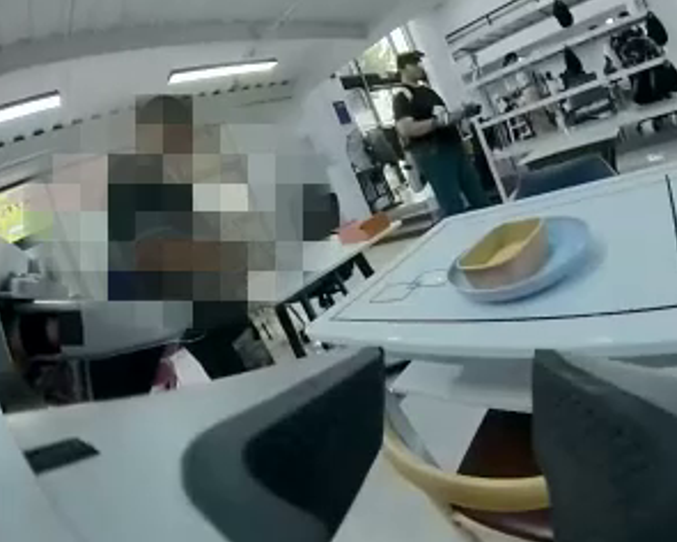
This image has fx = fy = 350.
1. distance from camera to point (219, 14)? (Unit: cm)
Approximately 280.2 cm.
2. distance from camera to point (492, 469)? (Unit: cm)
Approximately 63.4 cm.
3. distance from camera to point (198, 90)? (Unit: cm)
Approximately 450.6 cm.
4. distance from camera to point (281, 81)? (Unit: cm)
Approximately 478.5 cm.
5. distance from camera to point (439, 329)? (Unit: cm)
Approximately 50.0 cm.
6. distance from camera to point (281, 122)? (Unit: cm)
Approximately 475.2 cm.
